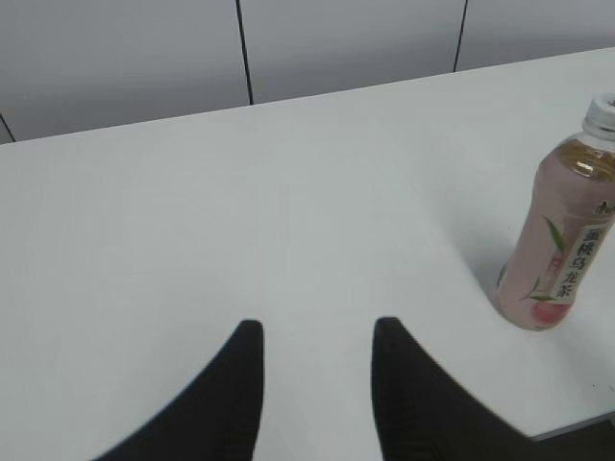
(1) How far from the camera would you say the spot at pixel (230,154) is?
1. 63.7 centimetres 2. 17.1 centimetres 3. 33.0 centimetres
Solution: 1. 63.7 centimetres
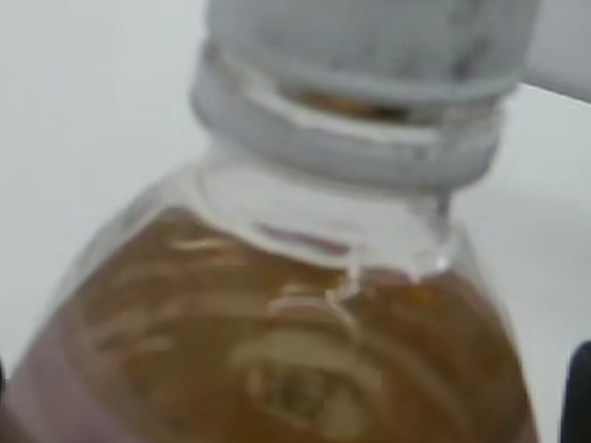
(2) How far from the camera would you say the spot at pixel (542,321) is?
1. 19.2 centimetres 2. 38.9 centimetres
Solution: 2. 38.9 centimetres
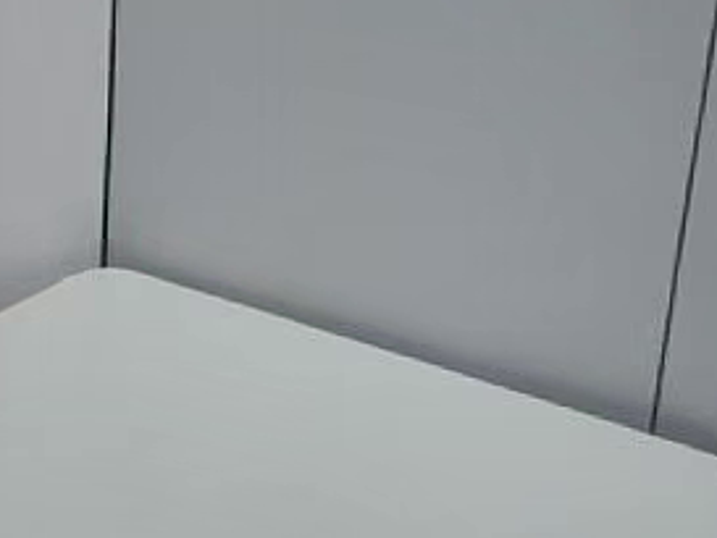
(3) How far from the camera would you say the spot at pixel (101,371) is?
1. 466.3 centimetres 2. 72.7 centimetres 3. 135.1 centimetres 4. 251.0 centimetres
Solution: 2. 72.7 centimetres
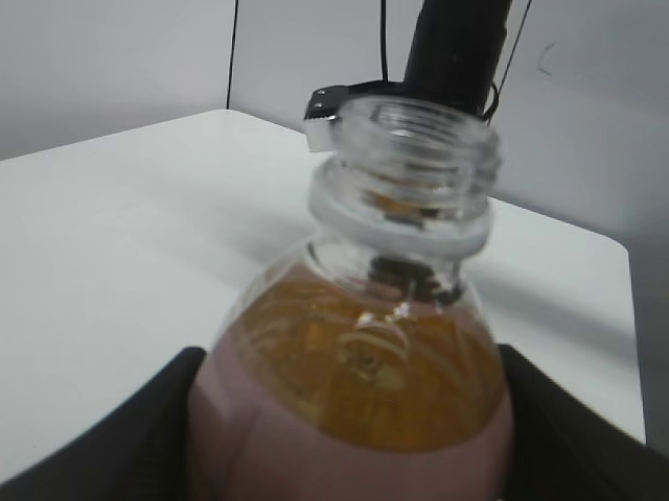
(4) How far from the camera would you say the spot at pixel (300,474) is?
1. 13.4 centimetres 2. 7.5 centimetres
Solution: 2. 7.5 centimetres
